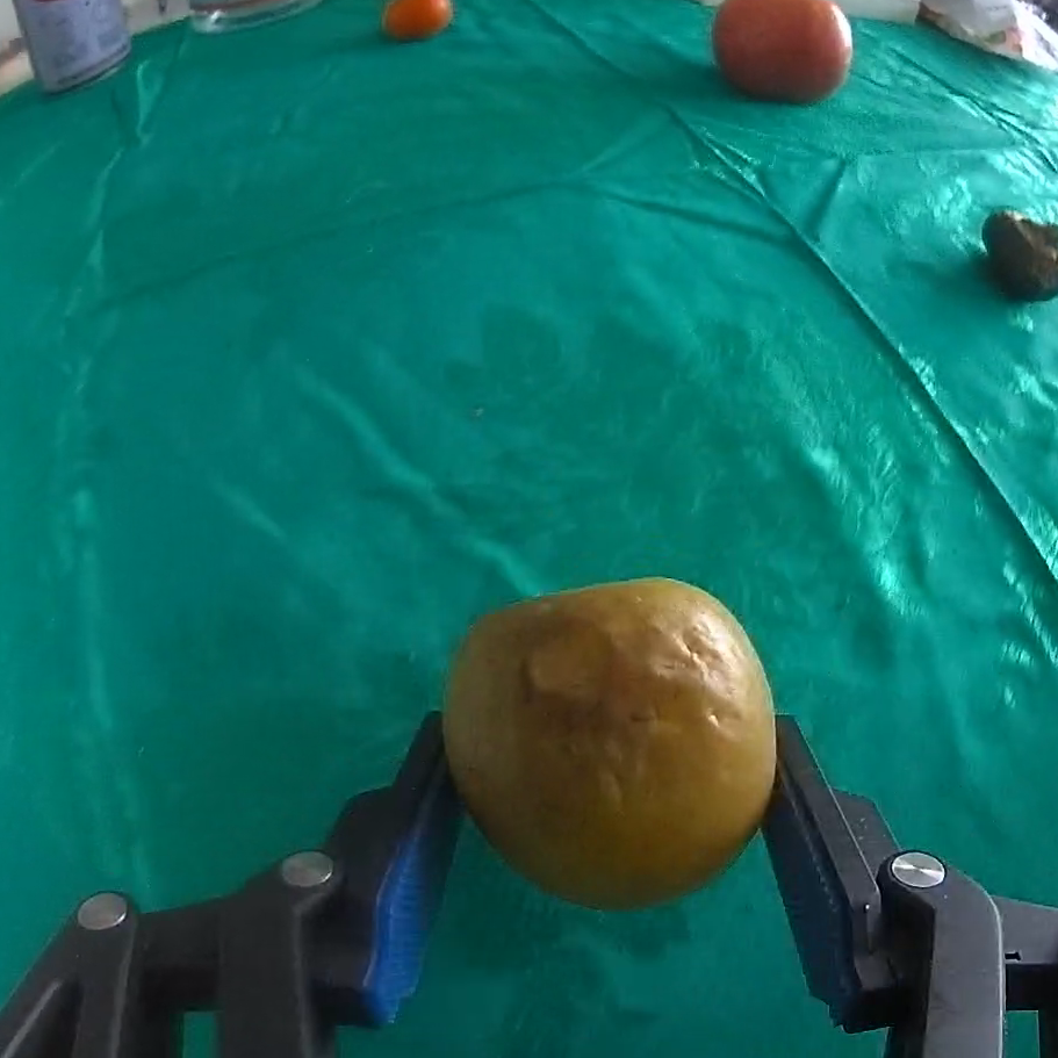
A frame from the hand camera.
the yellow-green fruit at 611,743 grip opening (inches) = 1.8
nearer to lens (the small orange fruit at 416,12 / the yellow-green fruit at 611,743) = yellow-green fruit
sensor-to-large orange-red fruit at 782,41 distance (inches) = 10.0
lens-to-dark wrinkled fruit at 1029,252 distance (inches) = 8.8
